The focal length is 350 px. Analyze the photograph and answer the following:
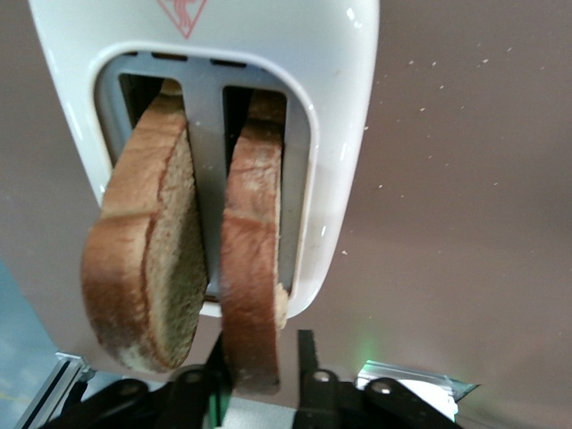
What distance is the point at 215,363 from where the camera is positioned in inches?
5.11

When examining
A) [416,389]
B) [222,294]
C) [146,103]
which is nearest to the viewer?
[222,294]

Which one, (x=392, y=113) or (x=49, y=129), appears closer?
(x=392, y=113)

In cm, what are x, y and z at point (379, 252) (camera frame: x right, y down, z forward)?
(10.5, 4.0, 40.1)

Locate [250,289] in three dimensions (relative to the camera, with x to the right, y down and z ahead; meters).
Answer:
(-0.012, 0.022, 0.108)

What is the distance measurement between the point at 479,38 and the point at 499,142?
0.092 metres

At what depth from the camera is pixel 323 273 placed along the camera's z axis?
197 mm

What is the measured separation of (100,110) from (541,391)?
0.724 metres

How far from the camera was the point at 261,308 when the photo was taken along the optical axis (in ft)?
0.359

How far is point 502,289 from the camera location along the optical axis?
41.6 centimetres

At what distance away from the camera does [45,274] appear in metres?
0.517

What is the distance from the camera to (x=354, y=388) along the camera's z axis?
0.117m

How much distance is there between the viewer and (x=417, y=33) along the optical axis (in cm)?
25.0

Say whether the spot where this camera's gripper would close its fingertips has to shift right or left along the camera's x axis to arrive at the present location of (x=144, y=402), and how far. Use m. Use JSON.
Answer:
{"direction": "left", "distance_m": 0.035}

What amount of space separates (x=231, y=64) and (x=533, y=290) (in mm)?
447

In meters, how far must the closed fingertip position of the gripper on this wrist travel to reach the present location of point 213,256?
0.062

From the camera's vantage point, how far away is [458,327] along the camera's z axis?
477mm

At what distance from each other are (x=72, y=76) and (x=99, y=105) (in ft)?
0.045

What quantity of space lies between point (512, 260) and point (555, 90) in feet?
0.635

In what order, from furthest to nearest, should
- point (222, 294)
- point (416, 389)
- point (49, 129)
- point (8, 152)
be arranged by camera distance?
1. point (416, 389)
2. point (8, 152)
3. point (49, 129)
4. point (222, 294)

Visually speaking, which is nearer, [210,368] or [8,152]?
[210,368]

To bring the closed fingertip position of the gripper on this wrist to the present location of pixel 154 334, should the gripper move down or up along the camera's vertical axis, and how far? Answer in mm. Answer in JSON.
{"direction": "up", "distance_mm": 21}

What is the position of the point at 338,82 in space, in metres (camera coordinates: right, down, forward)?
(0.017, -0.048, 0.122)

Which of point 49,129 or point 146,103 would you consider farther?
point 49,129

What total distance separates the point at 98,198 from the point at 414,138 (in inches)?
9.88

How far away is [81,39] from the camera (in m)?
0.121

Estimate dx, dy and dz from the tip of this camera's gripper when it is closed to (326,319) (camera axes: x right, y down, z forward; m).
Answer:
(0.065, 0.085, 0.338)
